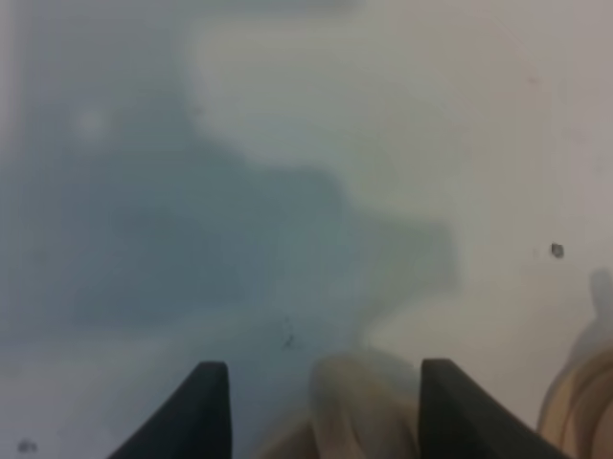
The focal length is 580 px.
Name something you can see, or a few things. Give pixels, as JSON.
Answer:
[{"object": "blurred tan handle", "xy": [350, 403]}]

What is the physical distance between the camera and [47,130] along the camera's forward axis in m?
0.177

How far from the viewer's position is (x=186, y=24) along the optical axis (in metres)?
0.191

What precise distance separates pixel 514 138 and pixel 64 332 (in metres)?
0.163

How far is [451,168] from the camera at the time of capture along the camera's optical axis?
204 mm

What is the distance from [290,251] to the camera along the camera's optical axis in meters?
0.189

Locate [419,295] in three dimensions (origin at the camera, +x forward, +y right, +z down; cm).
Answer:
(19.6, 3.8, 2.3)

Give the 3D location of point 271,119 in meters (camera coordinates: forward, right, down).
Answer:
(0.193, -0.011, -0.036)

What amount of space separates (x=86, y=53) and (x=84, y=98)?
1.5 cm

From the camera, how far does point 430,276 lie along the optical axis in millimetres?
198

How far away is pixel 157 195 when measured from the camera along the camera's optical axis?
18.2 cm

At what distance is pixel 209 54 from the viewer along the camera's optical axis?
0.628ft

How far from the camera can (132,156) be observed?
0.182 metres

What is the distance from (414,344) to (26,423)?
0.391ft

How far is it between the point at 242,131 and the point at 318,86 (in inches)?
1.21
